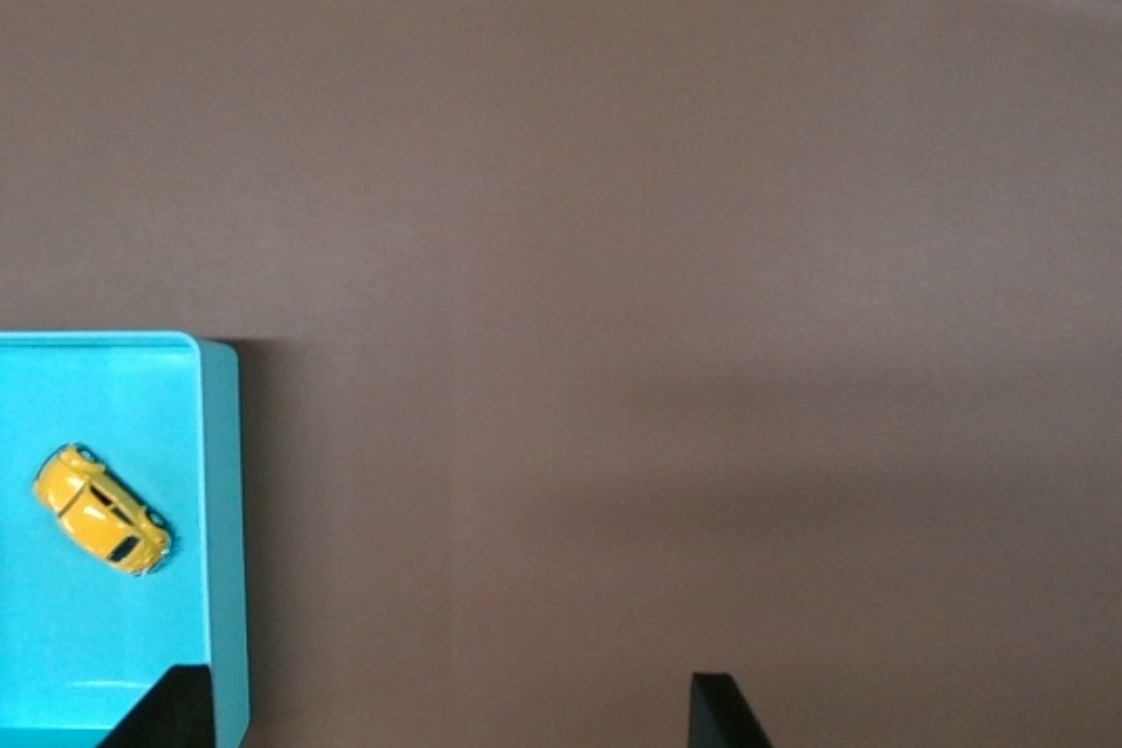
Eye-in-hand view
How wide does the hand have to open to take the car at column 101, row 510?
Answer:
5.1 centimeters
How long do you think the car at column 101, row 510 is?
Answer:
10.8 centimeters
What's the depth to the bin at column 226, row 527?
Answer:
57.0 centimeters
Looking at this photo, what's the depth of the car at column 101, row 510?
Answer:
58.2 centimeters
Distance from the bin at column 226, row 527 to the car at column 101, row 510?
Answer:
9.7 centimeters
